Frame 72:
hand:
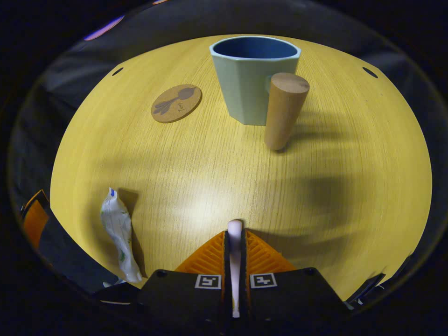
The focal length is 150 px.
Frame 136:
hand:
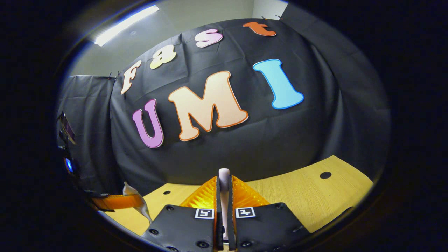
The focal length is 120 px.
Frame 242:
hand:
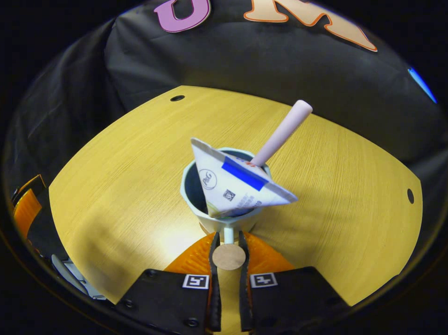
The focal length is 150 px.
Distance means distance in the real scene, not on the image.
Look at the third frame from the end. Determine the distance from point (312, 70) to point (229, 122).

20.4 cm.

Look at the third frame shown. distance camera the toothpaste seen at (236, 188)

7.4 cm.

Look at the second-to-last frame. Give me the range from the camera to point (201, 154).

55.7 cm.

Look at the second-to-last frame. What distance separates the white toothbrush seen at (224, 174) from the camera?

13.2 cm.

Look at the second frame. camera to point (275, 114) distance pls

45.8 cm.

